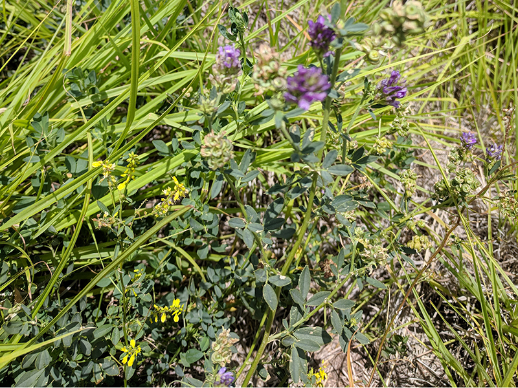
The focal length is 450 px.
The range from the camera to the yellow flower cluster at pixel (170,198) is 31.7 cm.
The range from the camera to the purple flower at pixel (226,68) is 23.5 cm.
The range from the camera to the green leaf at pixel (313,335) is 28.4 cm.
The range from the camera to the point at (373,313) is 41.6 cm.
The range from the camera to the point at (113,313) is 31.9 cm.
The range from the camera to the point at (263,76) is 20.5 cm.
